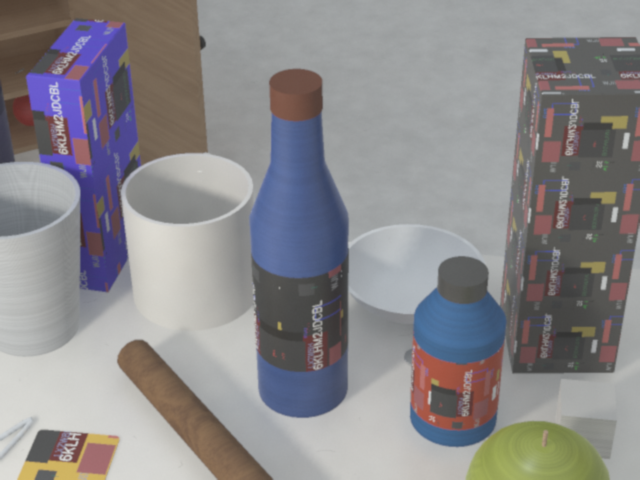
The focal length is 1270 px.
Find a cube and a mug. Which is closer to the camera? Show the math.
Cube: at (589, 412), depth ≈ 77.7 cm
Mug: at (192, 256), depth ≈ 85.7 cm
Compare the depths: 77.7 < 85.7
Answer: cube
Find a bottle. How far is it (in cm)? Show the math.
Pixel: (457, 356)
Edges: (412, 349), (503, 353)
Size in pixels = sqrt((503 - 412)^2 + (353 - 349)^2) = 91 px
Physical size ≈ 5.5 cm
Distance from the camera = focal length * physical size / size in pixels = 1270 * 5.5 / 91 = 76.8 cm
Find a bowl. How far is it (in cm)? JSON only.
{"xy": [400, 267], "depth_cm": 94.2}
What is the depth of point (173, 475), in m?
0.783
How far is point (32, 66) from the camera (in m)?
2.703
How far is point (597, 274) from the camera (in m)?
0.805
